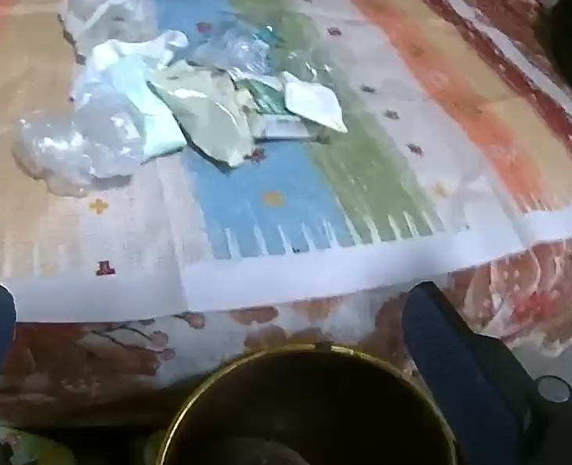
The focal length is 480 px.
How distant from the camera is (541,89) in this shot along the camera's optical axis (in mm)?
694

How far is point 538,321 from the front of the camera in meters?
0.59

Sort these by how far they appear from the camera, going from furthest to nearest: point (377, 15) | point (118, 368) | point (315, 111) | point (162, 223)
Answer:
point (377, 15), point (315, 111), point (162, 223), point (118, 368)

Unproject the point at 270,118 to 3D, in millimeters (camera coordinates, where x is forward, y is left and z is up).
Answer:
(416, 13, 100)

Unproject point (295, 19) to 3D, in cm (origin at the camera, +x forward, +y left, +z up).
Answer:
(64.3, -2.1, 30.3)

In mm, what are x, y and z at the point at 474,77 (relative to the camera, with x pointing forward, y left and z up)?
(666, -295, 222)

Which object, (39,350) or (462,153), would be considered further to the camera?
(462,153)

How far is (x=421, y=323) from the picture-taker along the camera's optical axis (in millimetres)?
113

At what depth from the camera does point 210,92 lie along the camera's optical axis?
15.75 inches

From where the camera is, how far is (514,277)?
0.47m

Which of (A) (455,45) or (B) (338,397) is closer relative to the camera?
(B) (338,397)

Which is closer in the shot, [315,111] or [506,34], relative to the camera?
[315,111]

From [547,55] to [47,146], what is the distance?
89.7 cm

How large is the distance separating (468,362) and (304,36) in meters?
0.60

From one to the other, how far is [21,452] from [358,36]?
0.73 meters

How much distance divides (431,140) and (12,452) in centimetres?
63.0

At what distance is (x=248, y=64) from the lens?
0.47 m

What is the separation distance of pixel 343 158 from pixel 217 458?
35.9cm

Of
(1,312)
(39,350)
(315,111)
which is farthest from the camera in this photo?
(315,111)

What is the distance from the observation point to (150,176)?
388 millimetres

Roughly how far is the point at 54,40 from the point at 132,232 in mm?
301

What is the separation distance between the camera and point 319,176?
0.44m

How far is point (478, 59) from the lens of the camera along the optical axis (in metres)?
0.71
